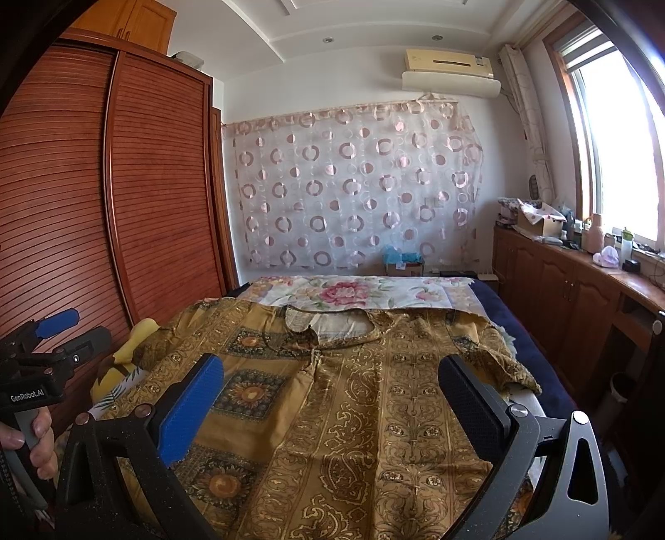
<question>What is the depth value of the bed at (536,357) in inches?</question>
<answer>about 23.3 inches</answer>
<question>How far does the camera sit from the spot at (203,180) in inches?</question>
<answer>about 43.5 inches</answer>
<question>Give the range difference of the spot at (390,248) relative to the spot at (467,485). Measure in inches.</question>
<answer>about 71.5 inches</answer>
<question>which is nearer, the spot at (200,387) or the spot at (485,245)</question>
<answer>the spot at (200,387)</answer>
<question>Check whether the spot at (262,180) lies at a greater depth than the spot at (124,279).</question>
<answer>yes</answer>
<question>Report the point-to-point distance between the bed at (536,357) and the spot at (200,387). Measure in inches.</question>
<answer>about 34.4 inches</answer>
